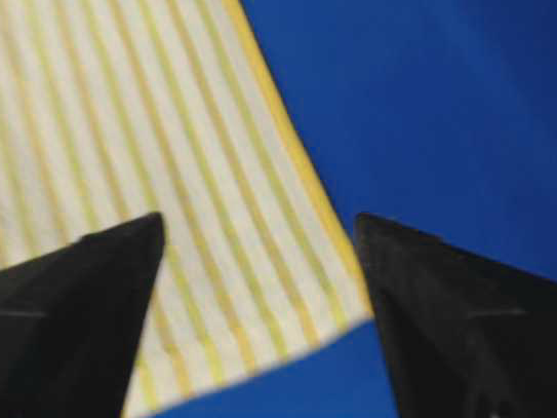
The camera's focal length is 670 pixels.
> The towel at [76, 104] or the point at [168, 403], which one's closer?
the point at [168, 403]
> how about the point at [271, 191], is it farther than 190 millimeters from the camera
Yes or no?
yes
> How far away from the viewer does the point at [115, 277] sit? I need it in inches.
about 4.7 inches
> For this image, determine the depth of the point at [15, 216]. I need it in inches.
about 11.1 inches
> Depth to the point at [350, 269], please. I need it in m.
about 0.279 meters
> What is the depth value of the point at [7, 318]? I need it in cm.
about 8.4 centimeters
